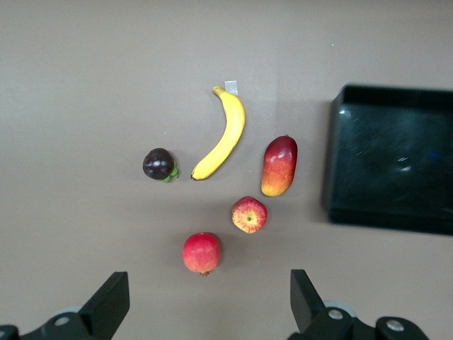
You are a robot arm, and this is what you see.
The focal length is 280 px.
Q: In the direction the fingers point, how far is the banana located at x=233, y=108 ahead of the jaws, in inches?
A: Ignoring sideways offset, the banana located at x=233, y=108 is ahead of the fingertips along the gripper's pointing direction by 14.5 in.
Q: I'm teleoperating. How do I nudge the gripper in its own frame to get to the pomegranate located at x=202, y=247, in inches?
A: In the end effector's own frame, reaching the pomegranate located at x=202, y=247 takes a move of 1.6 in to the left, 4.4 in down and 13.9 in forward.
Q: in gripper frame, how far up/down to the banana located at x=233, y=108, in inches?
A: For the arm to point straight at the banana located at x=233, y=108, its up/down shift in the tool frame is 6.0 in up.
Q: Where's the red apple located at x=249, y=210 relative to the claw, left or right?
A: In this image, the red apple located at x=249, y=210 sits on the gripper's right.
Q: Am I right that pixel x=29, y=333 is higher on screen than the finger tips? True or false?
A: False.
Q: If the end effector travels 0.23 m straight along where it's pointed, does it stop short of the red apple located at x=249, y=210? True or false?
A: true
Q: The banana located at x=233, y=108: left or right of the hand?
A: To grasp the banana located at x=233, y=108, the jaws have to slide right.
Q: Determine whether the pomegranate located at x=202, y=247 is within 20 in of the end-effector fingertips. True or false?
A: true
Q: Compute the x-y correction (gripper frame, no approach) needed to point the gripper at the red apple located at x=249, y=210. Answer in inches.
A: The sideways and vertical offset from the gripper's axis to the red apple located at x=249, y=210 is 1.9 in to the right and 1.6 in down.
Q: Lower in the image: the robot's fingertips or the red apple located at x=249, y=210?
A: The robot's fingertips are lower in the image.
